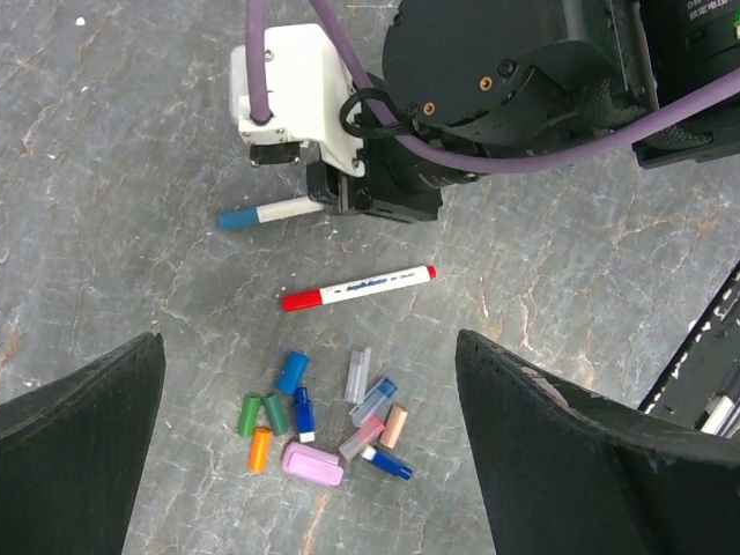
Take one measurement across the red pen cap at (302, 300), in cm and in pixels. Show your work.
True span ≈ 3.0 cm
Edge pixels: (282, 305), (320, 296)
Span in the image = √((320 - 282)² + (305 - 296)²) = 39 px
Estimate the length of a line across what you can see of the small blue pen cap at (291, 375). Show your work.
True span ≈ 3.1 cm
Edge pixels: (284, 393), (300, 354)
Span in the image = √((300 - 284)² + (393 - 354)²) = 42 px
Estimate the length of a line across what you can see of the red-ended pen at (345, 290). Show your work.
True span ≈ 12.4 cm
Edge pixels: (282, 305), (434, 271)
Span in the image = √((434 - 282)² + (305 - 271)²) = 156 px
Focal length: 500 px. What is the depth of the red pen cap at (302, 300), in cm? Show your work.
Distance = focal length · true span / span in the image = 500 · 3.0 / 39 = 38.5 cm
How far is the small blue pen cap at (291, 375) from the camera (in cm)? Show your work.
Distance = focal length · true span / span in the image = 500 · 3.1 / 42 = 36.9 cm
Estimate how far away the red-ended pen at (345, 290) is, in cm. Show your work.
Distance = focal length · true span / span in the image = 500 · 12.4 / 156 = 39.7 cm
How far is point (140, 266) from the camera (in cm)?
38.7
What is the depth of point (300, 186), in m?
0.400
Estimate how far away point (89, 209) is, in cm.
38.6
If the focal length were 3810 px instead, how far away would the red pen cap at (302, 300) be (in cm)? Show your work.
Distance = focal length · true span / span in the image = 3810 · 3.0 / 39 = 293.1 cm
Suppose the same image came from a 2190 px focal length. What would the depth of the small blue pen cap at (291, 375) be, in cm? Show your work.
Distance = focal length · true span / span in the image = 2190 · 3.1 / 42 = 161.6 cm
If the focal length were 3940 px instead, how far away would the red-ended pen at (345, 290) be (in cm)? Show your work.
Distance = focal length · true span / span in the image = 3940 · 12.4 / 156 = 313.2 cm
